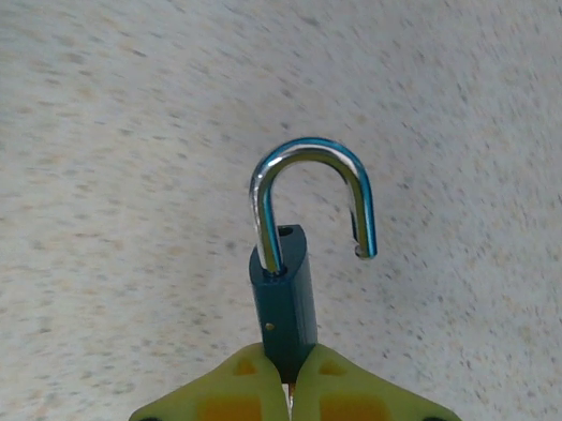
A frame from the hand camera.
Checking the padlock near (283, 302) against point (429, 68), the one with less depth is the padlock near (283, 302).
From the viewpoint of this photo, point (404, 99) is 23.9 cm away.
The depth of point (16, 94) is 18.5 cm.
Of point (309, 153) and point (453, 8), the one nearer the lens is point (309, 153).
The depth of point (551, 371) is 24.7 cm.
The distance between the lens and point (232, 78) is 21.2 cm.
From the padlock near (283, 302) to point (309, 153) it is 2.8 cm.
